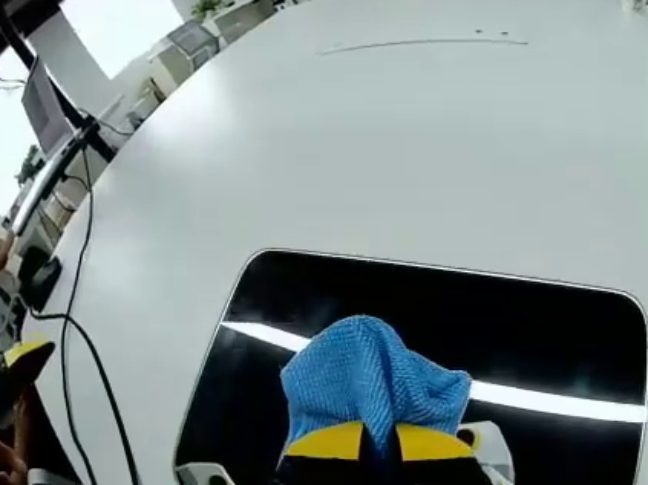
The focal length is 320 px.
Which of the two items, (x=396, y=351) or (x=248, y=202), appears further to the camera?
(x=248, y=202)

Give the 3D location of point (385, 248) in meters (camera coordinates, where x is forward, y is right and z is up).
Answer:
(0.179, 0.034, -0.003)

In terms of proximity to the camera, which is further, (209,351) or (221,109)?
(221,109)

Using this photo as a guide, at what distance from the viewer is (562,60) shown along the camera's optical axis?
0.815 ft

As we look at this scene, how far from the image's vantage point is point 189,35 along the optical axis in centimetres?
242.9

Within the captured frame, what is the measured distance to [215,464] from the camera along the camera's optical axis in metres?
0.137

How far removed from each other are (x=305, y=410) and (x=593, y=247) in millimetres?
167

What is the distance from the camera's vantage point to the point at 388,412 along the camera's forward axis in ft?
0.313

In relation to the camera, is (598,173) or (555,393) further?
(598,173)

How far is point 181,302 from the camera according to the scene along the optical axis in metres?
0.225

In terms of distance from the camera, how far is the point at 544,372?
105mm

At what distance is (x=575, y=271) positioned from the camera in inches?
5.01

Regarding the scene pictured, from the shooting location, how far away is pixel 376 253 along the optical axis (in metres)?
0.180

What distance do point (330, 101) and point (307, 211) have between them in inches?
6.27

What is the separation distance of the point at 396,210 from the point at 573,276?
11.2 cm

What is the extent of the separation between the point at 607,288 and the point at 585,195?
0.069 m

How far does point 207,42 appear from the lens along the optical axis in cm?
252.4

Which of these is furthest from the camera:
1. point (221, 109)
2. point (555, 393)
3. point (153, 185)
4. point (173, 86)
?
point (173, 86)

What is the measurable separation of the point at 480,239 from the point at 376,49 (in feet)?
1.128

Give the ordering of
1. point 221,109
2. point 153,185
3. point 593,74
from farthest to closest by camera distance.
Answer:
point 221,109
point 153,185
point 593,74

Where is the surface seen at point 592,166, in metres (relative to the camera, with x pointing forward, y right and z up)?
(0.159, 0.178, 0.060)

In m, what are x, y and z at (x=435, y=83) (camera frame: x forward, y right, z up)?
(0.277, 0.105, 0.161)

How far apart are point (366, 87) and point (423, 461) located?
0.330 m
